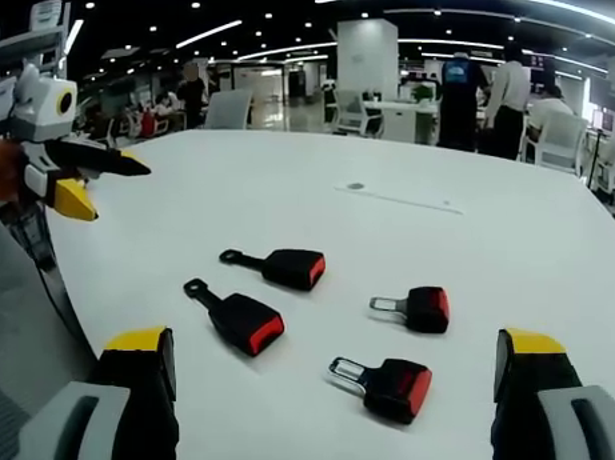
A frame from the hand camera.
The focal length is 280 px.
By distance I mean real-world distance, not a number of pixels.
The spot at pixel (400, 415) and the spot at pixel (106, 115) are 284 inches apart.
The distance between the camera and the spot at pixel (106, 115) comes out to 192 inches.
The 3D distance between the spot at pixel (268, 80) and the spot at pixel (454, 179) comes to 250 inches.
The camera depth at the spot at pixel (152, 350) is 3 inches.
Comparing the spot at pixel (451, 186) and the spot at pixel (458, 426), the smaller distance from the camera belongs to the spot at pixel (458, 426).
